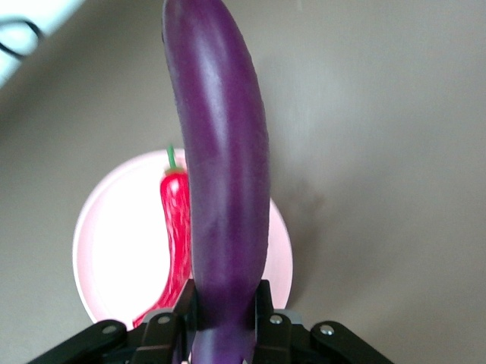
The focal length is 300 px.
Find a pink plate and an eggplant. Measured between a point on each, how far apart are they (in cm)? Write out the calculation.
Pink plate: at (120, 246), depth ~ 27.9 cm
Eggplant: at (213, 75), depth ~ 12.0 cm
Difference in the image plane ~ 14.8 cm
Depth difference = 27.9 - 12.0 = 15.9 cm
Straight-line distance = sqrt(difference in the image plane**2 + depth difference**2) = sqrt(14.8**2 + 15.9**2) = 21.7 cm
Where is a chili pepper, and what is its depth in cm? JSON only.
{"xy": [175, 185], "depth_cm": 24.3}
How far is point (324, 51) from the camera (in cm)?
25.9
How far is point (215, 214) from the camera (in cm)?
13.5
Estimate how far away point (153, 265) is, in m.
0.279
